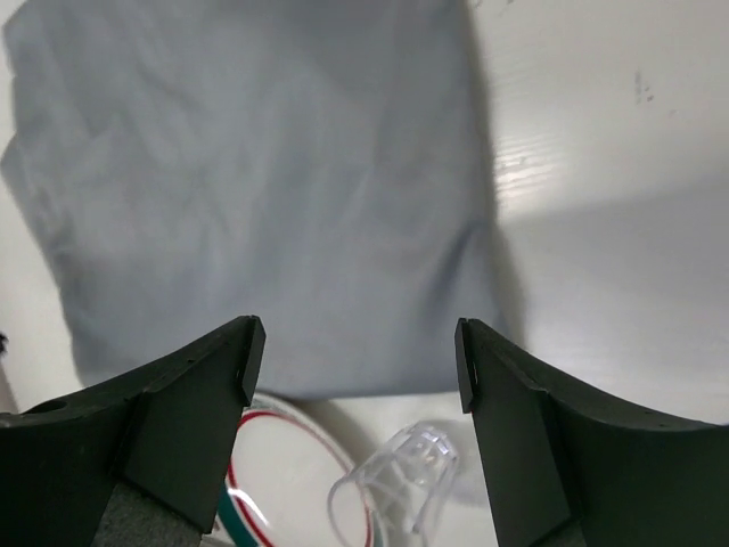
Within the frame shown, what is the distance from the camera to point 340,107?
26.9 centimetres

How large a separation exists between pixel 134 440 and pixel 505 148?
0.210 meters

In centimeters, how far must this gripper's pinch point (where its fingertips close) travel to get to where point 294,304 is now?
18.7

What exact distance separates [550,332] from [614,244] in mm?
57

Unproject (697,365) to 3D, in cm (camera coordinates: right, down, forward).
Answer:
(15.3, 4.5, 21.0)

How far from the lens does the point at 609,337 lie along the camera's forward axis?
0.743 feet

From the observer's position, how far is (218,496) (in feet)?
0.389

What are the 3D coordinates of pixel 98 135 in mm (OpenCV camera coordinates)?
(-250, -122, 401)

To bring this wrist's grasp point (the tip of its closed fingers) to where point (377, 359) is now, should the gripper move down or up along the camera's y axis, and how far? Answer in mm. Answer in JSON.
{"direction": "down", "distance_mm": 41}

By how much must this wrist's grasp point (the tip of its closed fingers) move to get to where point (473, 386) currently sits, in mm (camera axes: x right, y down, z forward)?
(35, 16, -15)

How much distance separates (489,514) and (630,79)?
0.867 feet

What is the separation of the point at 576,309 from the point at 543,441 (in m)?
0.171

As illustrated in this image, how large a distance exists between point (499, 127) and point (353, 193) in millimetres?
95

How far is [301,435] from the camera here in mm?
356

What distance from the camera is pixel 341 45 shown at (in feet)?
0.850

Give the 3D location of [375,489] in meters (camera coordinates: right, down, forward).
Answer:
(0.000, 0.165, 0.334)

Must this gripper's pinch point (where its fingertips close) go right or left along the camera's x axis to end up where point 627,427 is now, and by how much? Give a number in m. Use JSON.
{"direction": "right", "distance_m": 0.040}

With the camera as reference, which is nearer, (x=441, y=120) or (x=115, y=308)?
(x=441, y=120)

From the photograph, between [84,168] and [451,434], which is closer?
[451,434]

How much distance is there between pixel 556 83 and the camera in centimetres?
21.2

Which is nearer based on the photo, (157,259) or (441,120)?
(441,120)

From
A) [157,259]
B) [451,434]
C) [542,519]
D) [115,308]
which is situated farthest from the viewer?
[115,308]

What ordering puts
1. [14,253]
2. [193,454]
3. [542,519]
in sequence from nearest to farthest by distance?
[542,519], [193,454], [14,253]

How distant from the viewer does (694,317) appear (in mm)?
206

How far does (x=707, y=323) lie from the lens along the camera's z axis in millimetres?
204

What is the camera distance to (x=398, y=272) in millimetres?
277

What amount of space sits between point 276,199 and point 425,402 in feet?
0.561
